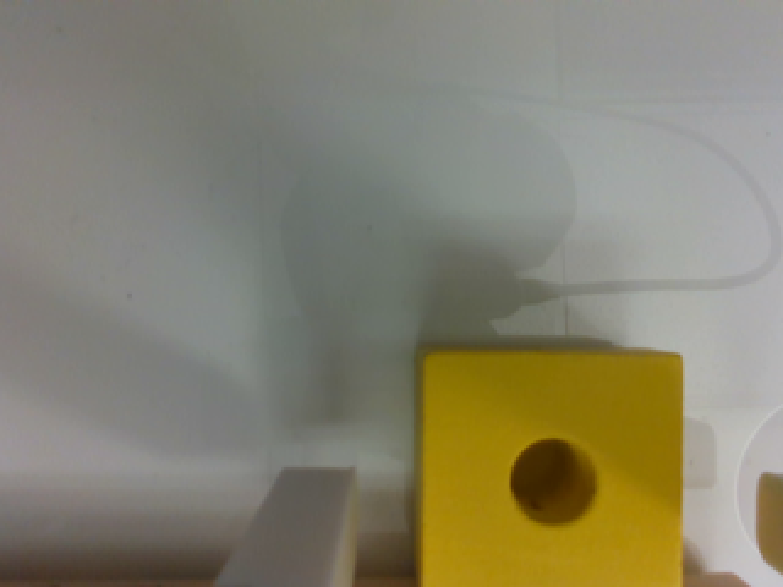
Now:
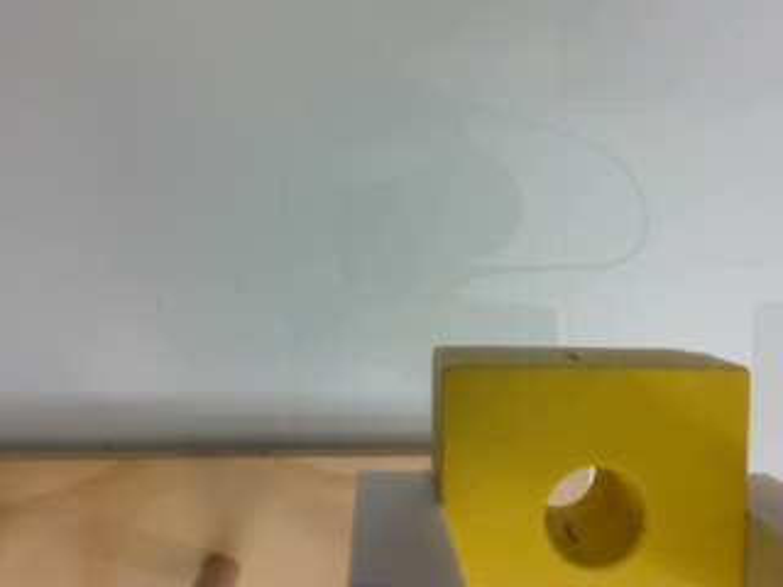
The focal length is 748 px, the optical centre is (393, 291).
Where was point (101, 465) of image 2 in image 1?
out of view
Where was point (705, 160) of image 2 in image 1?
out of view
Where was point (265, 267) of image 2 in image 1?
[173, 254]
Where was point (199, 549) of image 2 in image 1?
out of view
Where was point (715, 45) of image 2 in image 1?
out of view
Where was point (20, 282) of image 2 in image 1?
out of view
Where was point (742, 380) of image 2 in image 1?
moved
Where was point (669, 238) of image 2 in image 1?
out of view
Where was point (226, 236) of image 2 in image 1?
[104, 198]
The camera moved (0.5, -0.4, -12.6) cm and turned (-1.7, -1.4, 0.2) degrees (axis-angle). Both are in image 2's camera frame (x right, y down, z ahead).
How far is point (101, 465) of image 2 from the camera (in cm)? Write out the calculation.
Match in image 1: out of view, so can't triangulate
Estimated depth ≈ 28.0 cm
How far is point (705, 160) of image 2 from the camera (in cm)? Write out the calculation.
Match in image 1: out of view, so can't triangulate
Estimated depth ≈ 29.7 cm
